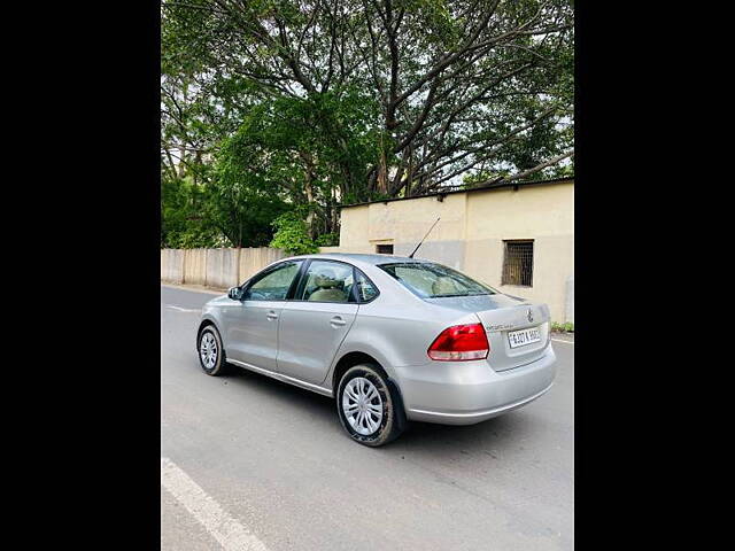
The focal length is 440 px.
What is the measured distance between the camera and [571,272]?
1002cm

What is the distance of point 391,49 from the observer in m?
15.5

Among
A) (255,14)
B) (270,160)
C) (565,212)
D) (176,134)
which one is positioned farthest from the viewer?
(176,134)

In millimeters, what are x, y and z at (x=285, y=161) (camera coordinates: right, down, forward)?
(-3014, -4195, 16188)

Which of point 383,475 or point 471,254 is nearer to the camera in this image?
point 383,475

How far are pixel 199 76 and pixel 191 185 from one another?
8.50m

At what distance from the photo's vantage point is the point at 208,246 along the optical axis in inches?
902

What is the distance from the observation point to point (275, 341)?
433 cm

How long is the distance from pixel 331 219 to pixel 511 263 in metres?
9.29

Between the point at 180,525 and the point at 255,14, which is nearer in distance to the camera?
the point at 180,525

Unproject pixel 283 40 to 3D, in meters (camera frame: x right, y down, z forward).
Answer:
(-2.79, -7.77, 14.59)

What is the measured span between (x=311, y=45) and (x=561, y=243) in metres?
11.5

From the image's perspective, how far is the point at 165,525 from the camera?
244 cm

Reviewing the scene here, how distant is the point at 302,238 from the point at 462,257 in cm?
681

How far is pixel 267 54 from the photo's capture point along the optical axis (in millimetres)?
13609

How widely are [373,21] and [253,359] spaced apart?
48.1 feet

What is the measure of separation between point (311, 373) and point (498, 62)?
14.8 metres

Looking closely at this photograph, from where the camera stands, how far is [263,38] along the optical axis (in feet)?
45.8

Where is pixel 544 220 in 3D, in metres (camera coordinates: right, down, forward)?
(4.18, -1.29, 10.40)

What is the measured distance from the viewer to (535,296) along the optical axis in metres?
10.6

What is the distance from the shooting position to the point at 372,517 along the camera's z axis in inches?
99.0

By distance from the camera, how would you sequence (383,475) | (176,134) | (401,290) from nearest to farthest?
(383,475)
(401,290)
(176,134)
